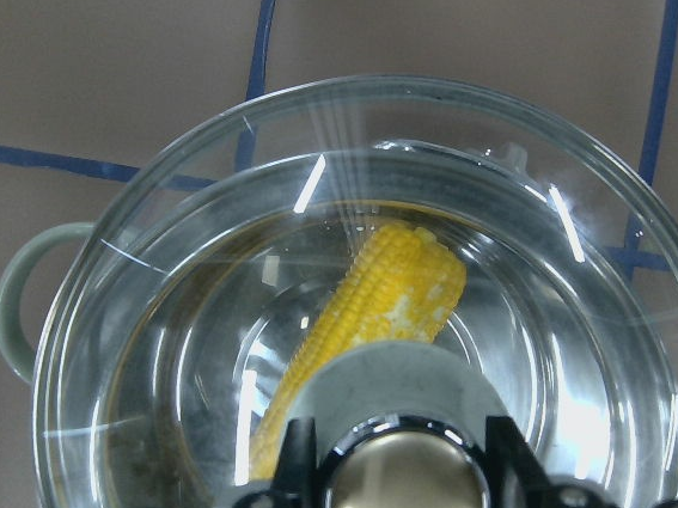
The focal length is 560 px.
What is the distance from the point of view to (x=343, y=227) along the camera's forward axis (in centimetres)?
24.4

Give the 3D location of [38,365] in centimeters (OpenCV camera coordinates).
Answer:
(-10.6, 3.9, 20.1)

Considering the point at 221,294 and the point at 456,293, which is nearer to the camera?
the point at 456,293

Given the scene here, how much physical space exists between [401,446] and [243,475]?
16.6cm

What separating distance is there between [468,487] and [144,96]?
11.26 inches

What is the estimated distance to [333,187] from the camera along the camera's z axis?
0.23 m

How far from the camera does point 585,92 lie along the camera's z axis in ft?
1.08

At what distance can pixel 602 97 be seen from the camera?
0.33 meters

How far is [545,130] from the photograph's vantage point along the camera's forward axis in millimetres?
204

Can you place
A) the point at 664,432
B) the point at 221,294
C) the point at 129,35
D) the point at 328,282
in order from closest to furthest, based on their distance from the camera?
the point at 664,432, the point at 221,294, the point at 328,282, the point at 129,35

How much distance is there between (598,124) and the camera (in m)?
0.33

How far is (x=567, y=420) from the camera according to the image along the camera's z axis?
26.9cm

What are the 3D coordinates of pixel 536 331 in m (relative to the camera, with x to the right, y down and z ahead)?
(0.099, 0.039, 0.277)

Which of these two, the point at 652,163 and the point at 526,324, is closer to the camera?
the point at 526,324

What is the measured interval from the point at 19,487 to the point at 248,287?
0.20m

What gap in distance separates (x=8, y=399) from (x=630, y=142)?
0.41m

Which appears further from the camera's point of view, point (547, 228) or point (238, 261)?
point (238, 261)

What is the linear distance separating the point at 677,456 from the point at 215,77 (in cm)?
29.7

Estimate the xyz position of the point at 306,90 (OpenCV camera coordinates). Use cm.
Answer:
(-1.2, -6.1, 20.5)

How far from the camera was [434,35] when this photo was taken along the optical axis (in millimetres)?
328

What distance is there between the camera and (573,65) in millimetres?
328

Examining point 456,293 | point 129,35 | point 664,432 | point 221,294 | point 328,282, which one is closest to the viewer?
point 664,432
